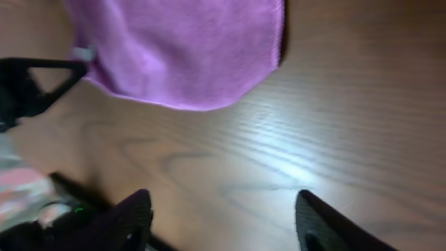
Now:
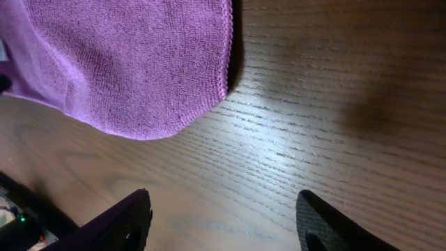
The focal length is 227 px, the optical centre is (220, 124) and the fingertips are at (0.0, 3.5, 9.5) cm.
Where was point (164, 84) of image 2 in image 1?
[229, 62]
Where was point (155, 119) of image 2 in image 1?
[220, 90]
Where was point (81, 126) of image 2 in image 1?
[148, 114]
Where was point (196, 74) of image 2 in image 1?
[256, 51]
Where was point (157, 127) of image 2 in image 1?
[222, 95]
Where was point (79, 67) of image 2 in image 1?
[160, 60]
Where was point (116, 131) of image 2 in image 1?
[186, 104]
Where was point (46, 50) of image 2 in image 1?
[130, 51]
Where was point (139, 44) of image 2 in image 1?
[209, 37]
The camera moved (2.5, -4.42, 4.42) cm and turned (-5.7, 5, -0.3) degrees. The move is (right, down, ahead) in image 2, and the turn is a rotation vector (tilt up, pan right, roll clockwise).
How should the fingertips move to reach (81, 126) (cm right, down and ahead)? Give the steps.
Same point in image 1: (148, 114)
Lens distortion: small
With the camera's turn undone = (148, 114) rotated by (5.7, -5, 0.3) degrees = (125, 90)
Shift in x = 125 - 81 = 44 px
Pixels from centre = 125 - 220 = -95 px
Depth = (focal length * move right - pixels from centre * move ahead) / shift = (227 * 2.5 - (-95) * 4.42) / 44 = (567.5 - (-419.9)) / 44 = 987.4 / 44 = 22.4 cm
Right of the camera = (x - centre x) * depth / focal length = (81 - 220) * 22.4 / 227 = -13.7 cm
Down from the camera = (y - centre y) * depth / focal length = (126 - 124) * 22.4 / 227 = 0.2 cm
Offset = (right, down, depth) - fingertips = (-13.7, 0.2, 22.4) - (0.0, 3.5, 9.5) = (-13.7, -3.3, 12.9) cm
Between the fingers? no
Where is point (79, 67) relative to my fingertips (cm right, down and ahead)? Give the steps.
Same point in image 1: (160, 60)
Lens distortion: small
With the camera's turn undone = (160, 60) rotated by (5.7, -5, 0.3) degrees = (136, 32)
Shift in x = 136 - 79 = 57 px
Pixels from centre = 136 - 220 = -84 px
Depth = (focal length * move right - pixels from centre * move ahead) / shift = (227 * 2.5 - (-84) * 4.42) / 57 = (567.5 - (-371.28)) / 57 = 938.78 / 57 = 16.5 cm
Right of the camera: about -10.4 cm
Down from the camera: about -4.2 cm
Offset = (right, down, depth) - fingertips = (-10.4, -4.2, 16.5) - (0.0, 3.5, 9.5) = (-10.4, -7.7, 7.0) cm
Between the fingers? no
